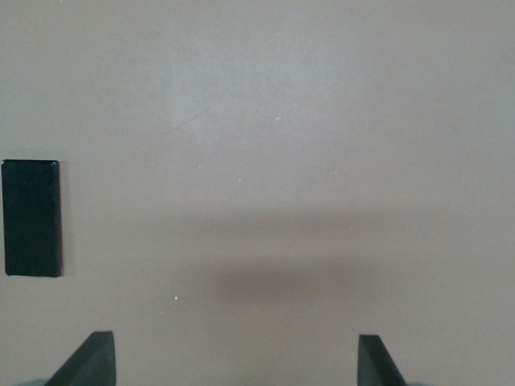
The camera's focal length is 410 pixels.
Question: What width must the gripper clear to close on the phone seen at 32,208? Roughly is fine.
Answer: Probably around 8 centimeters.

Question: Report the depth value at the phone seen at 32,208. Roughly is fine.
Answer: Roughly 54 centimeters from the viewpoint.

